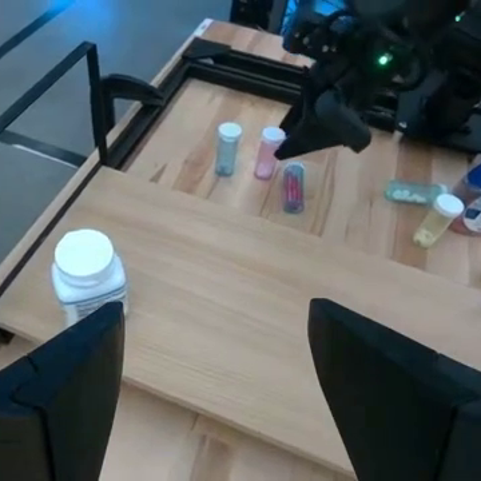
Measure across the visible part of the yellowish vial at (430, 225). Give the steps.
Physical size ≈ 6.3 cm
Edge pixels: (415, 243), (456, 197)
Apparent size = sqrt((456 - 415)^2 + (243 - 197)^2) = 62 px
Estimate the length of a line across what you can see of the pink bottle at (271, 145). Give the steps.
Physical size ≈ 6.3 cm
Edge pixels: (265, 179), (275, 128)
Apparent size = sqrt((275 - 265)^2 + (179 - 128)^2) = 52 px
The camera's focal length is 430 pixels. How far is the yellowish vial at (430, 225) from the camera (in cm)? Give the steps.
Distance = focal length * physical size / apparent size = 430 * 6.3 / 62 = 43.7 cm
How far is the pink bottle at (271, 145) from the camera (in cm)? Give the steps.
Distance = focal length * physical size / apparent size = 430 * 6.3 / 52 = 52.1 cm
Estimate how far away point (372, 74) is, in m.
0.370
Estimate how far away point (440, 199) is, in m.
0.435
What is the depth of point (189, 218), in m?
0.421
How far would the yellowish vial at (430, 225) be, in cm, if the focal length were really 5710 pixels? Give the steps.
Distance = focal length * physical size / apparent size = 5710 * 6.3 / 62 = 580.2 cm
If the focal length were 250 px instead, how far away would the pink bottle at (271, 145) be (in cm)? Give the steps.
Distance = focal length * physical size / apparent size = 250 * 6.3 / 52 = 30.3 cm
